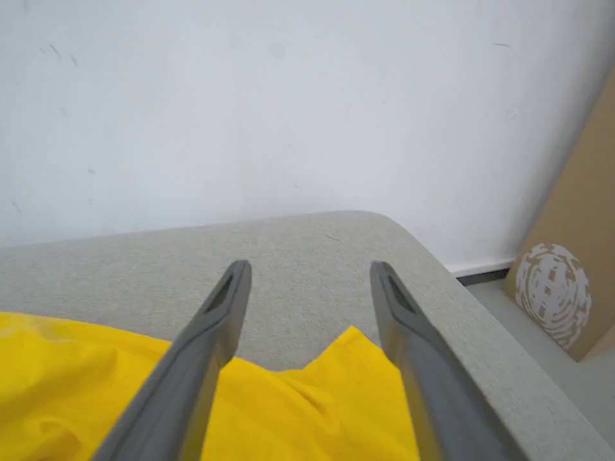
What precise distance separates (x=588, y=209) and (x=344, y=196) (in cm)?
51.3

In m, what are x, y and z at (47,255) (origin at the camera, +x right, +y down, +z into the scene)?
(-0.307, 0.029, 0.371)

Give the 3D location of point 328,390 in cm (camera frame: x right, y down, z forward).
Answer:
(1.5, 11.2, 22.1)

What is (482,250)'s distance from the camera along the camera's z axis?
2.662ft

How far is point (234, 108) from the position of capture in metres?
0.477

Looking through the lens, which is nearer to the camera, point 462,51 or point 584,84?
point 462,51

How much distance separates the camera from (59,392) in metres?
0.190

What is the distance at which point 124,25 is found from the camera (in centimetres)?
39.0

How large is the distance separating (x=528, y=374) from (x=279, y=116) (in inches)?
17.65

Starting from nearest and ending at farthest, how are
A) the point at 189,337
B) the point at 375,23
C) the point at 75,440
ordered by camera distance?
the point at 189,337 → the point at 75,440 → the point at 375,23

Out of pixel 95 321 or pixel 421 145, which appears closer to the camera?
pixel 95 321

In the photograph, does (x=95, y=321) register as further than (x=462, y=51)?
No

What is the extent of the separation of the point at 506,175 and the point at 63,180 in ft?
2.754

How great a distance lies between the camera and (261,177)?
0.552m

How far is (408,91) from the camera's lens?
52.8cm

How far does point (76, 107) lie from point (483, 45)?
0.631 metres

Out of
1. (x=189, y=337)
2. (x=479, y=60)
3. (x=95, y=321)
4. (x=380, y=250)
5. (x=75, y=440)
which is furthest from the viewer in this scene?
(x=479, y=60)

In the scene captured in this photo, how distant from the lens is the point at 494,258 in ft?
2.773

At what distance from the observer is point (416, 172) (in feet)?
2.051

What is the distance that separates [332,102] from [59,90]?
14.98 inches

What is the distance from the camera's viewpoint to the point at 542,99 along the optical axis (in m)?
0.602

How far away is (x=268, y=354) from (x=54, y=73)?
445mm

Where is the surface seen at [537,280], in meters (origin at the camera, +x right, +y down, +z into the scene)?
(0.573, 0.124, 0.771)
